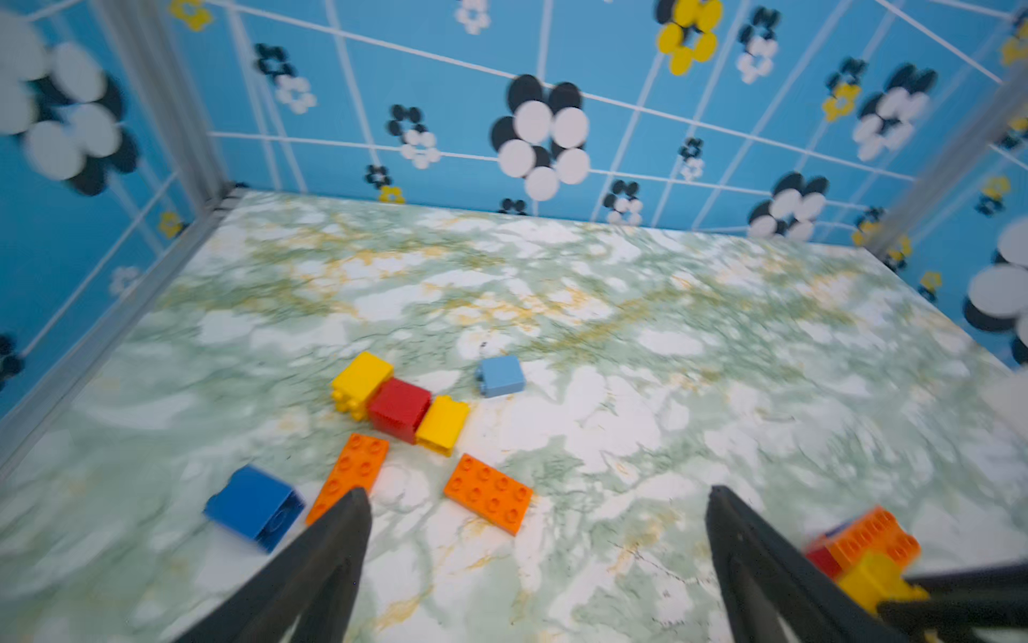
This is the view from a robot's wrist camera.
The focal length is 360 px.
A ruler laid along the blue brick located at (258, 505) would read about 4.9 cm.
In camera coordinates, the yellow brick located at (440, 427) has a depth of 30.5 cm.
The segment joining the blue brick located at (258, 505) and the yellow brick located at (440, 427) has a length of 12.6 cm.
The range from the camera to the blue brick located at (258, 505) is 23.1 cm.
